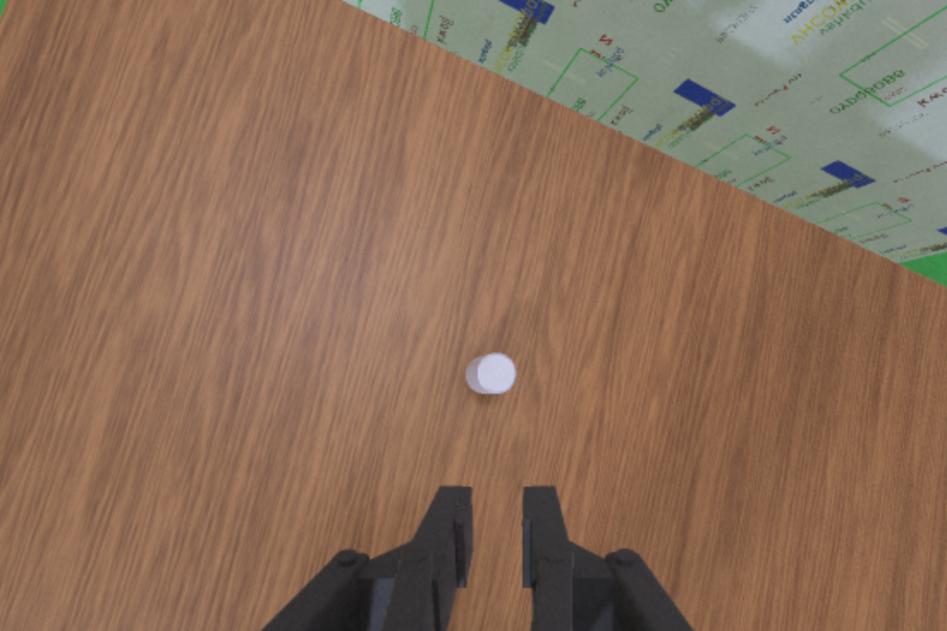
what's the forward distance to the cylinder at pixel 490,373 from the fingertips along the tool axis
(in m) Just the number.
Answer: 0.114
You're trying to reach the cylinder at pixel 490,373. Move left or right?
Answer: left
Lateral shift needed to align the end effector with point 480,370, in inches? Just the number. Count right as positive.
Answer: -0.6
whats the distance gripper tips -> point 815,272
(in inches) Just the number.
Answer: 13.1
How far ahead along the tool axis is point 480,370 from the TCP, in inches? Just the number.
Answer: 4.4
